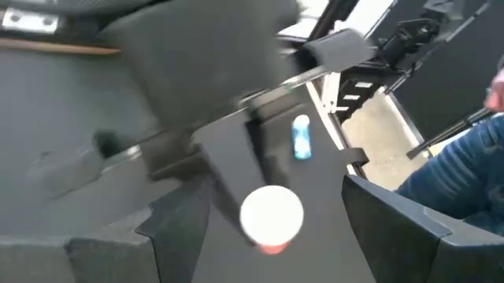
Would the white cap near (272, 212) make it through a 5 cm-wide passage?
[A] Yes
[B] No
[A]
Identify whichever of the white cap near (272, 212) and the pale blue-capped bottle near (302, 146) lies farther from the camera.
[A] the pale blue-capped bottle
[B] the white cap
[A]
